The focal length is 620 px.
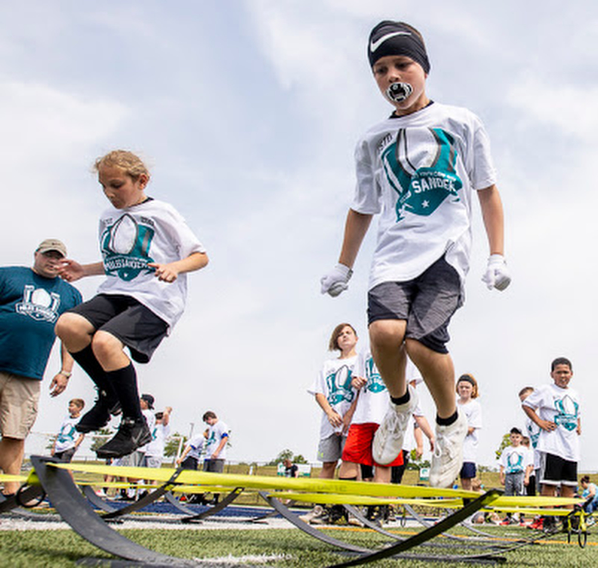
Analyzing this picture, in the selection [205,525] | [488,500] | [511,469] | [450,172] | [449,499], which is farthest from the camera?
[511,469]

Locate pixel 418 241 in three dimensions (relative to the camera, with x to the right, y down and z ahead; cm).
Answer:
(58, -20, 297)

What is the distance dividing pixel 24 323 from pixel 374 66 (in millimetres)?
3496

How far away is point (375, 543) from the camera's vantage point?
3760 mm

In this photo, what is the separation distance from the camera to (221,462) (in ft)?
45.2

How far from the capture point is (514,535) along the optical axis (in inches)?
245

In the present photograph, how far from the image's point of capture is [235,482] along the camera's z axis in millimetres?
1985

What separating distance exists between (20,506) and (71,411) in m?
11.4

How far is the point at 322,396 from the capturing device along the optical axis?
7047 mm

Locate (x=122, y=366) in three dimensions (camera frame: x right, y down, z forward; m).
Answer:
(-0.95, 0.45, 3.33)

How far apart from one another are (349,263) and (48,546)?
7.01ft

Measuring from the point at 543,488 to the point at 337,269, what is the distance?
5440mm

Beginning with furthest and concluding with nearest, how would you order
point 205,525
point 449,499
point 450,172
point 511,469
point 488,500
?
point 511,469
point 205,525
point 450,172
point 449,499
point 488,500

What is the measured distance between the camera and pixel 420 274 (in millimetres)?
2902

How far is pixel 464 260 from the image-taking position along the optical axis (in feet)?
9.91

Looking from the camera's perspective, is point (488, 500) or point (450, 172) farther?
point (450, 172)

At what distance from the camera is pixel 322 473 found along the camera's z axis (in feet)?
23.2

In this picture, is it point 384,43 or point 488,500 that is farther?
point 384,43

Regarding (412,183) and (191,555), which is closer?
(191,555)

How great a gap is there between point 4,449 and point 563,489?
6.21 metres

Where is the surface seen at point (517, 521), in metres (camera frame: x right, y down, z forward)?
(4.41, 4.79, 12.41)

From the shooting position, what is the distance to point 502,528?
8.40 metres

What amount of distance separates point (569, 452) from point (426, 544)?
430cm
